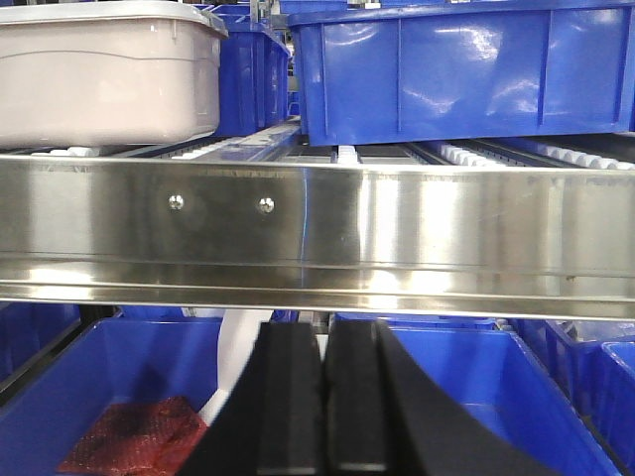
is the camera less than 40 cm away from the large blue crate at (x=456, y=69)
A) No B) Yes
A) No
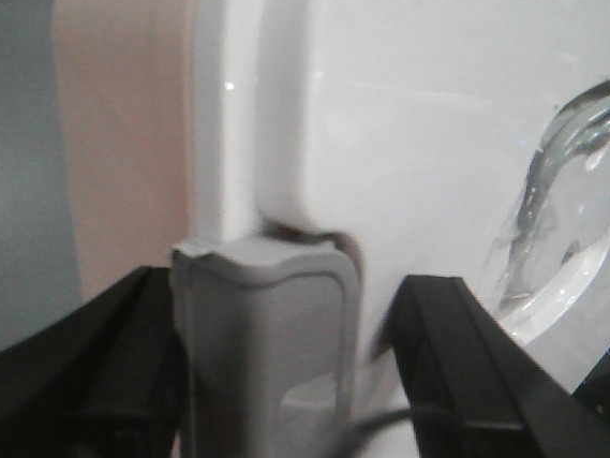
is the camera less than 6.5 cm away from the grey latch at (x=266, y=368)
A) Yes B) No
B) No
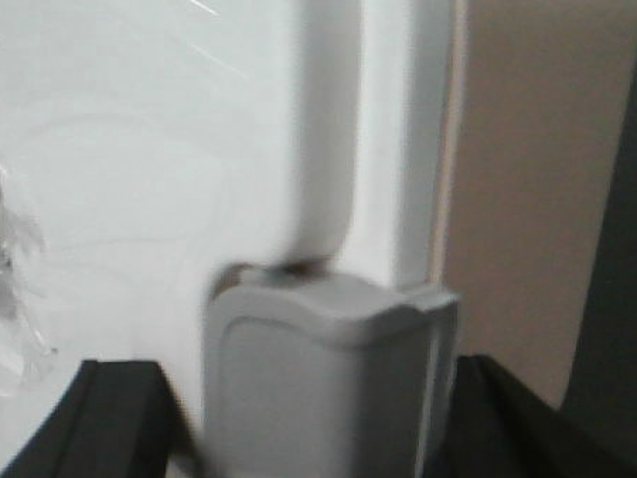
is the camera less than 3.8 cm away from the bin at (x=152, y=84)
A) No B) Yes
A) No
